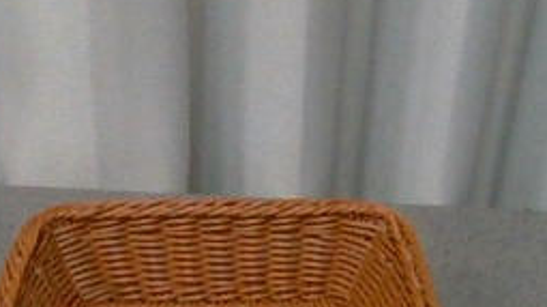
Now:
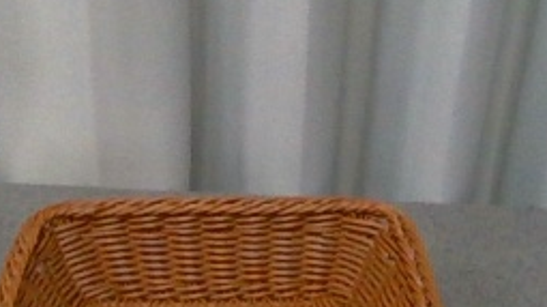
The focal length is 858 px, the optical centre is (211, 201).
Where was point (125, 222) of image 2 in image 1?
[124, 224]
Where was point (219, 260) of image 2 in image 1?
[218, 262]
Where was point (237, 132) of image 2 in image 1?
[235, 134]
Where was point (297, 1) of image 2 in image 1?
[295, 3]
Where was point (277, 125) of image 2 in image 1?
[276, 127]
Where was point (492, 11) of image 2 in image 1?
[489, 14]
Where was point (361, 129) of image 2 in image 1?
[359, 132]
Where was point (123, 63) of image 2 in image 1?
[122, 65]
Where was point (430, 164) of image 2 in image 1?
[428, 166]
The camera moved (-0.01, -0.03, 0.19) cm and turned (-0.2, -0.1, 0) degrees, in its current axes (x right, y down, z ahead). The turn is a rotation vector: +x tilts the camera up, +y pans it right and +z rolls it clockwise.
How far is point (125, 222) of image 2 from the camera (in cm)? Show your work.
Match in image 1: (124, 224)
Lens distortion: small
Corrected for the turn = (124, 224) rotated by (0.2, 0.1, 0) degrees = (126, 221)
Disparity in x = 126 − 125 = 1 px, too small to triangulate
Estimated depth ≈ 54.6 cm
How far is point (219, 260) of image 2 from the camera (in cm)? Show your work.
Match in image 1: (218, 262)
Lens distortion: small
Corrected for the turn = (218, 262) rotated by (0.2, 0.1, 0) degrees = (219, 259)
Disparity in y = 259 − 260 = -1 px, too small to triangulate
Estimated depth ≈ 55.0 cm
